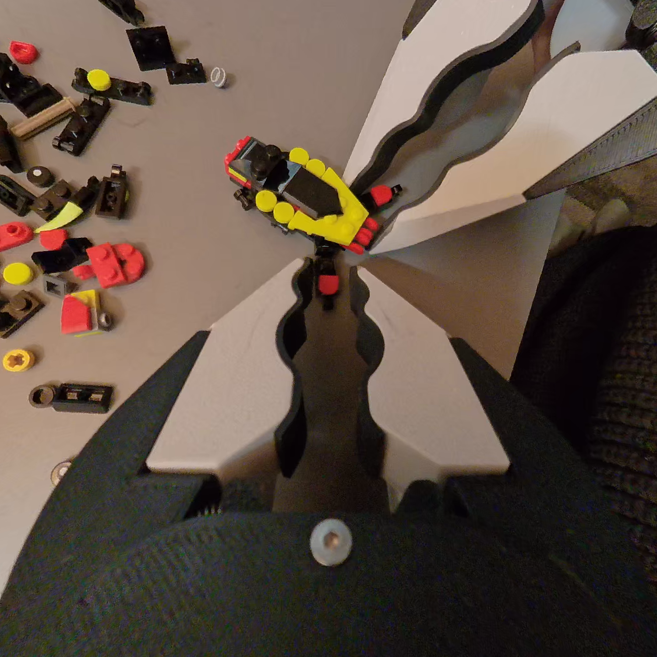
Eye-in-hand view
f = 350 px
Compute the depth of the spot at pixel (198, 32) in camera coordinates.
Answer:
0.158 m
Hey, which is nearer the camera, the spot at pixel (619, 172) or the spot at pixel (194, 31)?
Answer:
the spot at pixel (194, 31)
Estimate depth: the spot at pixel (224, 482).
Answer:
0.066 m
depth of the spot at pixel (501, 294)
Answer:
0.170 m
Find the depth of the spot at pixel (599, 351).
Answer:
0.145 m
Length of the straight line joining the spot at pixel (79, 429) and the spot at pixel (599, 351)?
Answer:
0.202 m
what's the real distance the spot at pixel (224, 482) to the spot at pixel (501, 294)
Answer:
0.153 m
